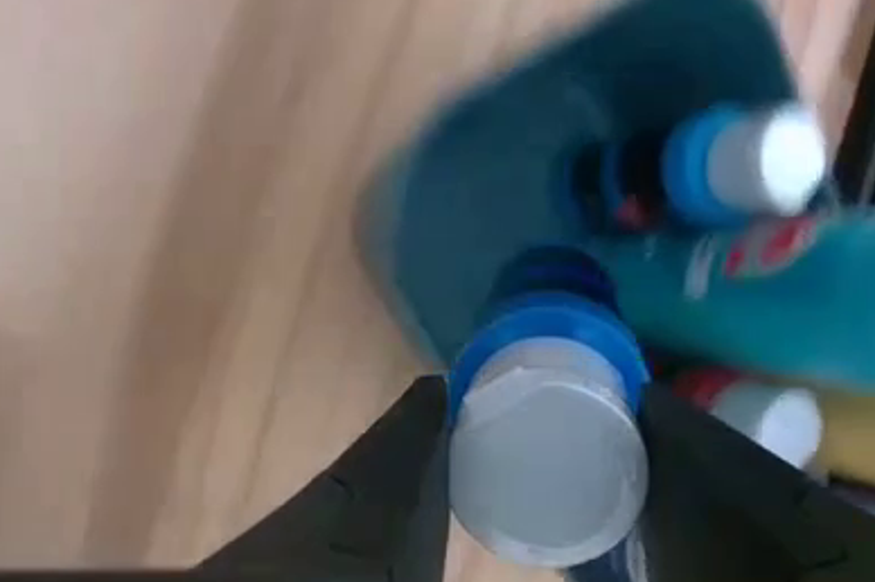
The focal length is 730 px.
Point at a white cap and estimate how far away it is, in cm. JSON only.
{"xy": [544, 450], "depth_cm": 9.3}
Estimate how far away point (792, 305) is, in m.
0.195
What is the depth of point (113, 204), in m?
0.216
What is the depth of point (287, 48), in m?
0.234
